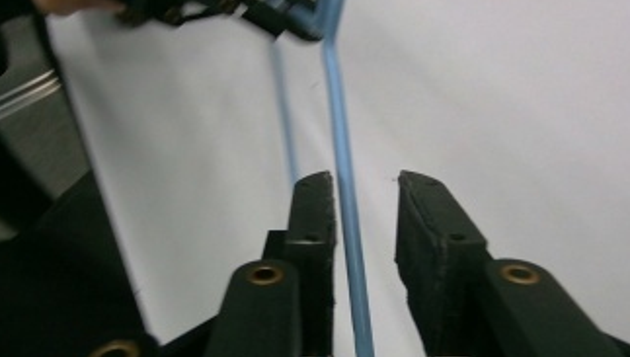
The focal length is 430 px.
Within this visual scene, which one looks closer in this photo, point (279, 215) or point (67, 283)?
point (279, 215)

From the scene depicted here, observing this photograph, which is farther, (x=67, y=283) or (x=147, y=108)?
(x=147, y=108)

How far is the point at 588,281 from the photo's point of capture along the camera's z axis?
218mm

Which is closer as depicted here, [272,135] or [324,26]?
[324,26]

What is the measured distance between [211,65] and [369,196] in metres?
0.170

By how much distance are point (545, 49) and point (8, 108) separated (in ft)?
4.650

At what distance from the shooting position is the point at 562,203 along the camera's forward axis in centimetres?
24.0

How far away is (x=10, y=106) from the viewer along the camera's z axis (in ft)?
4.091

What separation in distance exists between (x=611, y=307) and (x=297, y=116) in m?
0.217

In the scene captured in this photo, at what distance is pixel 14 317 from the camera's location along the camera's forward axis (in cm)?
26.6

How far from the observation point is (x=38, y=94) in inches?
49.23

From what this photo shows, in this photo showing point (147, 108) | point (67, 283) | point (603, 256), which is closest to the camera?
point (603, 256)

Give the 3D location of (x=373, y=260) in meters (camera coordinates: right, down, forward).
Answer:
(0.034, 0.047, 0.243)

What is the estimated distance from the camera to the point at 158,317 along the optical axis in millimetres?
248

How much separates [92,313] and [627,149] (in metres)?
0.349

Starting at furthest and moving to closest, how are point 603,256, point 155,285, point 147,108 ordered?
point 147,108, point 155,285, point 603,256

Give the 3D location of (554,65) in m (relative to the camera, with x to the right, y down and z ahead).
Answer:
(0.165, -0.078, 0.286)

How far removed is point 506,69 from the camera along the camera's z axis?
29.1cm

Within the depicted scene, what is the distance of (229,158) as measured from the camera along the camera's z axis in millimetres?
292

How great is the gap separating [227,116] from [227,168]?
4.4cm

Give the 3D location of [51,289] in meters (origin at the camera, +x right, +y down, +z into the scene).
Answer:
(-0.173, 0.073, 0.283)

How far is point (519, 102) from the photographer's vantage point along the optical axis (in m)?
0.277

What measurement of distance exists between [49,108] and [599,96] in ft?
4.388
